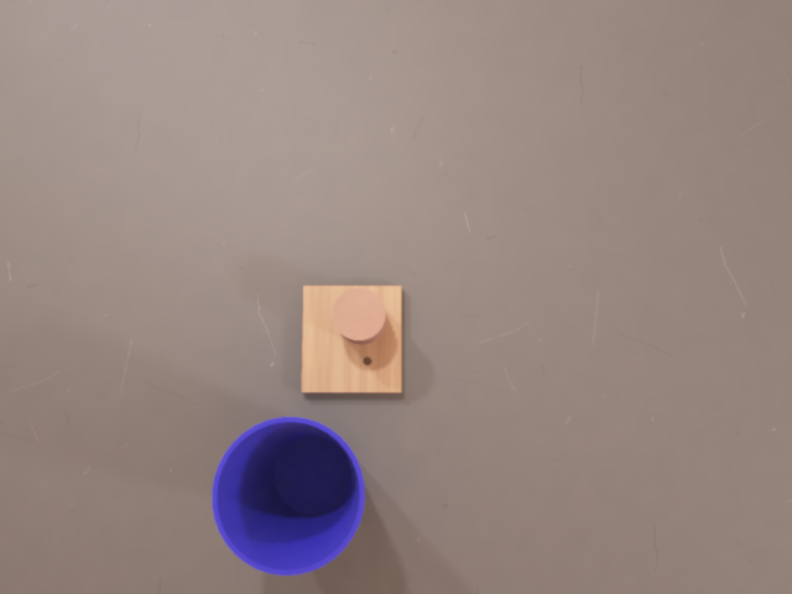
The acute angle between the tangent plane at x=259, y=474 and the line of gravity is 8°.
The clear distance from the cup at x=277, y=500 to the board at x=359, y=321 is 1.1 in.
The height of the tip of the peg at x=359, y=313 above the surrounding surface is 1.4 in.
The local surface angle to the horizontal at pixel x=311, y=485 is 0°.
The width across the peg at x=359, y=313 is 1.5 in.
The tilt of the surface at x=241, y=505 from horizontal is 82°.
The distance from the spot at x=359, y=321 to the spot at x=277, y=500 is 5.7 in.
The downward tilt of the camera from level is 81°.
